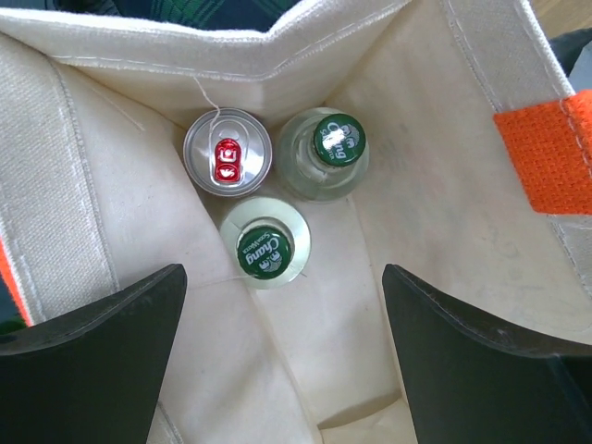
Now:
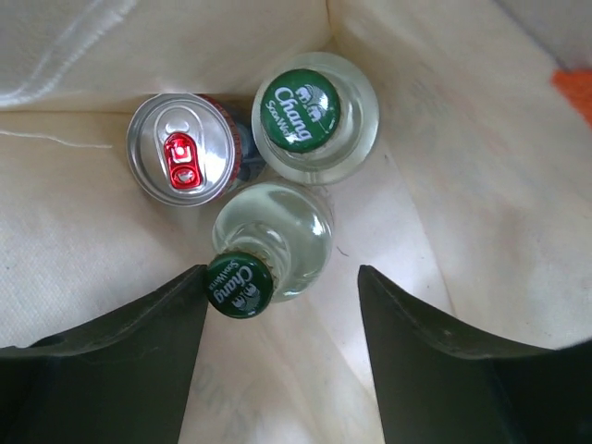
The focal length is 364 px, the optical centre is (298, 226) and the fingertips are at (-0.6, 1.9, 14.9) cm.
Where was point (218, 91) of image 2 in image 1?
[263, 115]
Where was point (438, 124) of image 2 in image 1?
[394, 177]
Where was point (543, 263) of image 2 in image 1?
[456, 281]
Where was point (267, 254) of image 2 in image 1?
[290, 237]
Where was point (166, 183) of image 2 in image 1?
[209, 175]
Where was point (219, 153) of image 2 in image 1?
[256, 161]
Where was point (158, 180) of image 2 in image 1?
[201, 172]
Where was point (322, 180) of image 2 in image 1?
[317, 198]
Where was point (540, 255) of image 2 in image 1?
[454, 276]
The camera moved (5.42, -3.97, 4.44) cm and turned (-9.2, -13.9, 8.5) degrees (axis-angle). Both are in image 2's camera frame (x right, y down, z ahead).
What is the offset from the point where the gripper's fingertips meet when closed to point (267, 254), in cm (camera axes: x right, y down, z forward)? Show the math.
Same point in image 1: (290, 237)
Lens distortion: small
Without the rotation = (290, 237) rotated by (9.2, 13.9, -8.5) degrees = (377, 172)
Parallax in x = 377 - 267 = 110 px
Pixels from centre = 377 - 298 = 79 px
Depth = (focal length * move right - pixels from centre * move ahead) / parallax = (364 * 5.42 - 79 * 4.44) / 110 = (1972.88 - 350.76) / 110 = 1622.12 / 110 = 14.7 cm
Right of the camera = (x - centre x) * depth / focal length = (267 - 298) * 14.7 / 364 = -1.3 cm
Down from the camera = (y - centre y) * depth / focal length = (254 - 226) * 14.7 / 364 = 1.1 cm
From the fingertips = (right, down, depth) - fingertips = (-1.3, 1.1, 14.7) - (-0.6, 1.9, 14.9) = (-0.7, -0.8, -0.2) cm
Between the fingers? yes
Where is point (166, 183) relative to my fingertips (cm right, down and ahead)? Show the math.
Same point in image 1: (209, 175)
Lens distortion: small
Without the rotation = (209, 175) rotated by (9.2, 13.9, -8.5) degrees = (287, 124)
Parallax in x = 287 - 166 = 121 px
Pixels from centre = 287 - 298 = -11 px
Depth = (focal length * move right - pixels from centre * move ahead) / parallax = (364 * 5.42 - (-11) * 4.44) / 121 = (1972.88 - (-48.84)) / 121 = 2021.72 / 121 = 16.7 cm
Right of the camera = (x - centre x) * depth / focal length = (166 - 298) * 16.7 / 364 = -6.1 cm
Down from the camera = (y - centre y) * depth / focal length = (183 - 226) * 16.7 / 364 = -2.0 cm
From the fingertips = (right, down, depth) - fingertips = (-6.1, -2.0, 16.7) - (-0.6, 1.9, 14.9) = (-5.5, -3.9, 1.8) cm
Between the fingers? no
